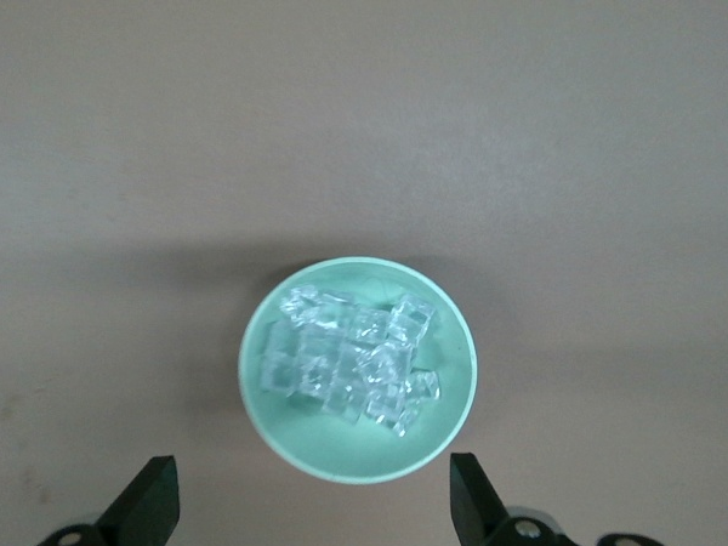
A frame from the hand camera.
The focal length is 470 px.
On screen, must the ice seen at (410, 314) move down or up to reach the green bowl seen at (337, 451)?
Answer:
Down
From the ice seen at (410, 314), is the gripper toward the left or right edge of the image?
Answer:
Left
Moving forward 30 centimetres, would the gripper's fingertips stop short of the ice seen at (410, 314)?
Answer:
No
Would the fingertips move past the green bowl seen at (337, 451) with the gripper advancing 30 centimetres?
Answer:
Yes
